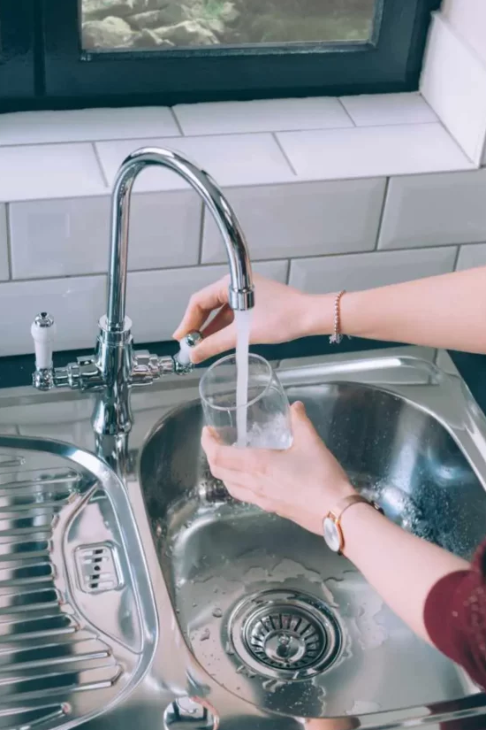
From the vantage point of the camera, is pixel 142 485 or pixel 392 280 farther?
pixel 392 280

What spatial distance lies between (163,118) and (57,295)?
288 millimetres

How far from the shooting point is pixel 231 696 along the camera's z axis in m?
0.96

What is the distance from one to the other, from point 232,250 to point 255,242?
0.44 metres

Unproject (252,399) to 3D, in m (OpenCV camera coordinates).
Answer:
(0.01, 0.03, 1.04)

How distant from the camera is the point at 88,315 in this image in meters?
1.28

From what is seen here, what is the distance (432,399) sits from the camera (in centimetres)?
130

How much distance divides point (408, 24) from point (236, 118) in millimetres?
276

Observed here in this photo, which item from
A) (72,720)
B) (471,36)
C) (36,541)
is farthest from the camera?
(471,36)

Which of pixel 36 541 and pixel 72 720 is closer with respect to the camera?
pixel 72 720

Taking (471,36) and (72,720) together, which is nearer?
(72,720)

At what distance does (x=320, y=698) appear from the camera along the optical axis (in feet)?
3.62

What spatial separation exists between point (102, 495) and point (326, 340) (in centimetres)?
39

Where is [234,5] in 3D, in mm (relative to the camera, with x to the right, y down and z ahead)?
(-11, -475, 1376)

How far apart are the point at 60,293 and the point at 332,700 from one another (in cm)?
56

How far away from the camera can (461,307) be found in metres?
1.16

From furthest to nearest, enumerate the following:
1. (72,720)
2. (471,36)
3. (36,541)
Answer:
(471,36) > (36,541) > (72,720)

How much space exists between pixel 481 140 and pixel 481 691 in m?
0.67

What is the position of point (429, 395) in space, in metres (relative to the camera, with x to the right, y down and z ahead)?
(0.23, 0.04, 1.31)

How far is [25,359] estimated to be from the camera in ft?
4.24

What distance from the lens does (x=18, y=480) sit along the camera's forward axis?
46.6 inches

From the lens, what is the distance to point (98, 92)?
134 cm

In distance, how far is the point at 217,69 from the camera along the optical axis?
138cm
